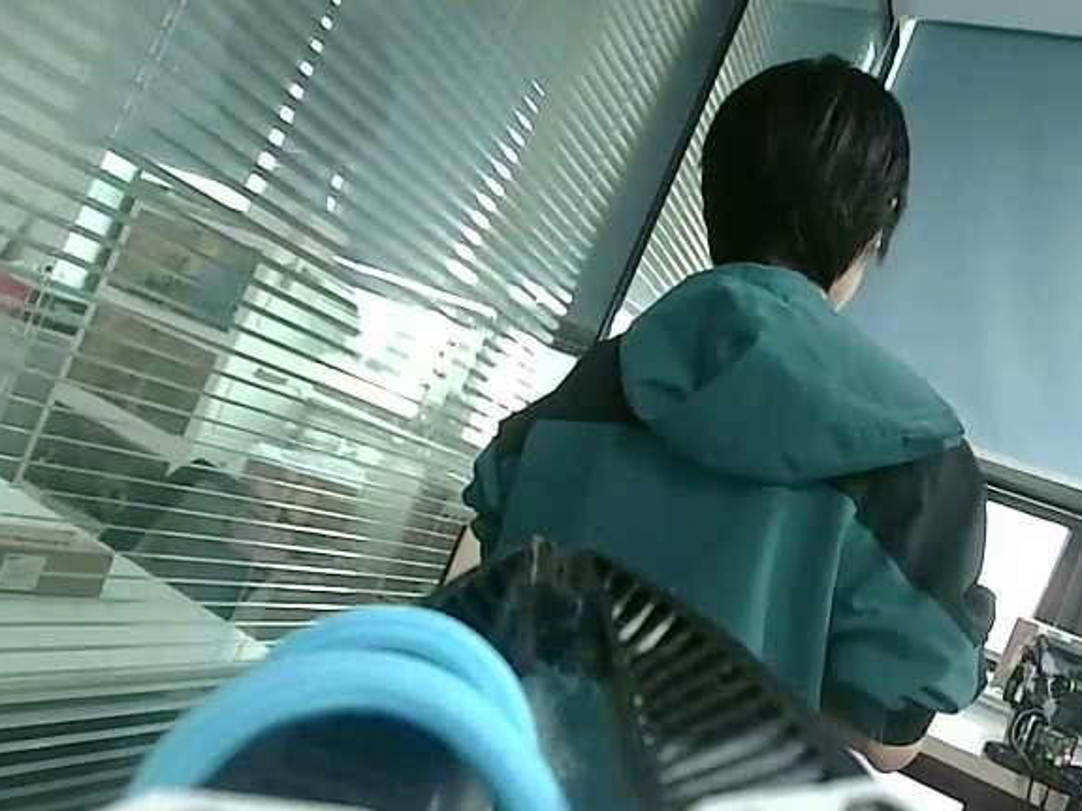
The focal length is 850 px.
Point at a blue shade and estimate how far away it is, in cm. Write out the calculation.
Location: (1049, 268)
Opposite edges: (1017, 459), (1066, 41)
Size in the image = sqrt((1066 - 1017)**2 + (459 - 41)**2) = 421 px
Physical size ~ 104.7 cm
Depth = focal length * physical size / size in the image = 850 * 104.7 / 421 = 211.4 cm
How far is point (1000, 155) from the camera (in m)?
2.129
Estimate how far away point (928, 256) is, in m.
2.161
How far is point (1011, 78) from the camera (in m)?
2.140
